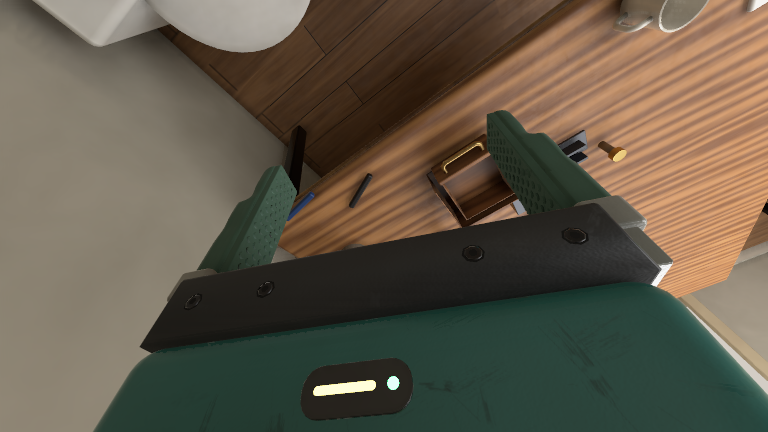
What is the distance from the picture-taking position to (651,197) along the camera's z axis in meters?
0.974

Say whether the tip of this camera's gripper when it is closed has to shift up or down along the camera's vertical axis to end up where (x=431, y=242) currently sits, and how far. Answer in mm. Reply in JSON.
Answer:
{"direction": "down", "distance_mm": 39}

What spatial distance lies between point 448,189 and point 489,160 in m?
0.133

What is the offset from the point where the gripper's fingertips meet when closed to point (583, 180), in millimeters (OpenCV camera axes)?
(63, 22, -65)

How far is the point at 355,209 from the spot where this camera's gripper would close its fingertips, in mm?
657

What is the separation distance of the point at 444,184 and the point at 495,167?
0.500ft

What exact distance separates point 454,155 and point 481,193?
8.37 inches

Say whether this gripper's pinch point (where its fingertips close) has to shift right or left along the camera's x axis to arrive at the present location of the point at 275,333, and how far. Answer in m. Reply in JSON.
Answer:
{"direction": "left", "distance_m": 0.023}

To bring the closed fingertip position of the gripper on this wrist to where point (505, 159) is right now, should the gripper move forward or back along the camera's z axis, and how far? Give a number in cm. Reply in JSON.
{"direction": "back", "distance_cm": 3.2}

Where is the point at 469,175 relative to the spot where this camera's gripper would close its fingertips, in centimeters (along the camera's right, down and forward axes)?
(24.0, -8.1, 61.3)

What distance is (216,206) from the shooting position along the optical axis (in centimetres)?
82.3

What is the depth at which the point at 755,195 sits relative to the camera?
3.490 ft

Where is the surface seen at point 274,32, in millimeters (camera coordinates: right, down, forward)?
(-283, -475, 703)

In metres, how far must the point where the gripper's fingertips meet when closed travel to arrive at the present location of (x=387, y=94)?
1.293

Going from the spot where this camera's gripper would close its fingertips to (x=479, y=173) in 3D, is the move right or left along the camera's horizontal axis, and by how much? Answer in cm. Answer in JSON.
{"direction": "right", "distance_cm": 26.9}

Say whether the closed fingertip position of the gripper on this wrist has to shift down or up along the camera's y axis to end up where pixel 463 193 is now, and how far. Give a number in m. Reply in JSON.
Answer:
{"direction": "up", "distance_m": 0.034}

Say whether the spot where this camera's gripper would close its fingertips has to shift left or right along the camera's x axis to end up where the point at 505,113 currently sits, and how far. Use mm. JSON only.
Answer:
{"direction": "right", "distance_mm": 58}

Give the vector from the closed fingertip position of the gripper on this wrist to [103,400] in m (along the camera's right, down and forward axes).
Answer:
(-0.444, 0.325, 0.282)

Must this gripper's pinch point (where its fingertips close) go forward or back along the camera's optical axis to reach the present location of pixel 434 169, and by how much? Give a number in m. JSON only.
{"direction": "forward", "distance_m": 0.569}

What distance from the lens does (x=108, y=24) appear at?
61.8 cm
